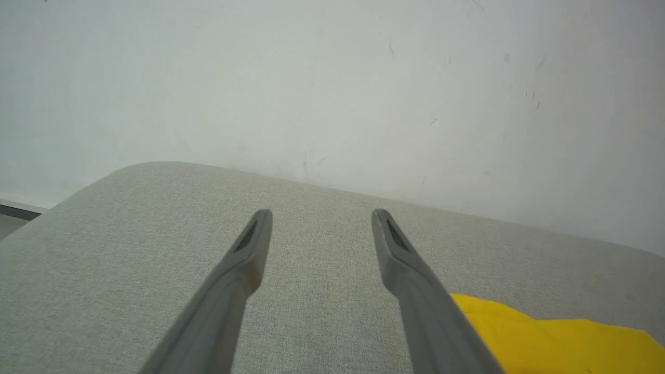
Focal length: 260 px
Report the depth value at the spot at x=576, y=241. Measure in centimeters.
40.8
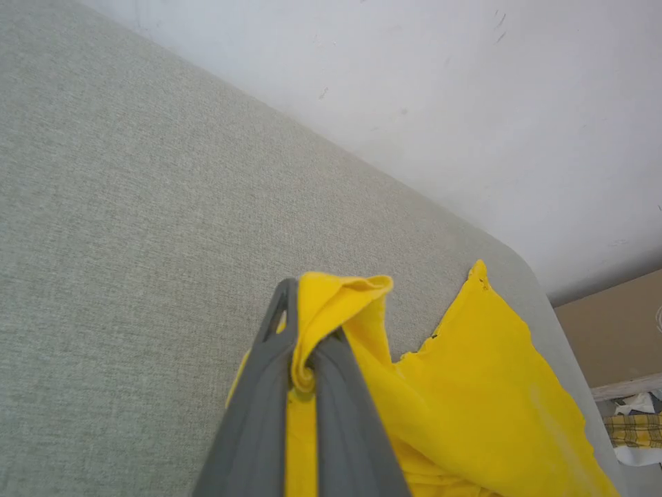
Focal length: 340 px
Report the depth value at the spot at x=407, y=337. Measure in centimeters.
29.0
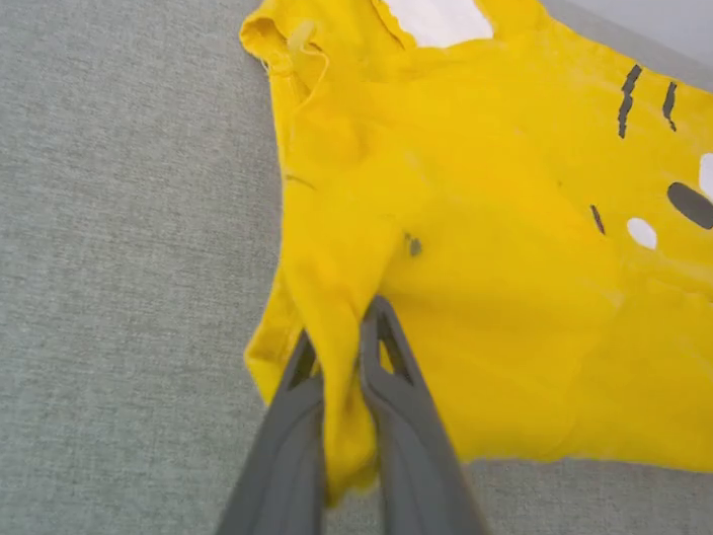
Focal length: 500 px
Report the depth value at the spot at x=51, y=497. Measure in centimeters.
13.5
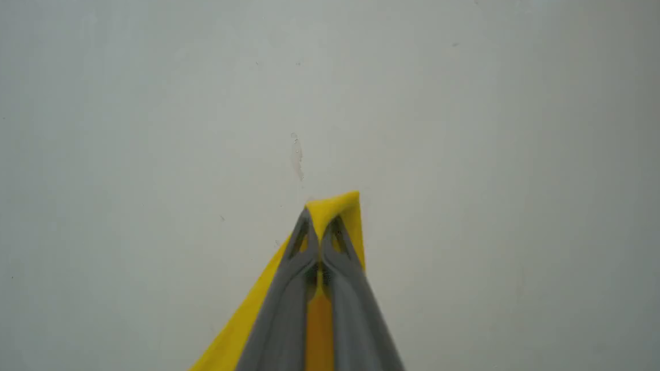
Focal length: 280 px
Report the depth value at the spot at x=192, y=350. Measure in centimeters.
53.8
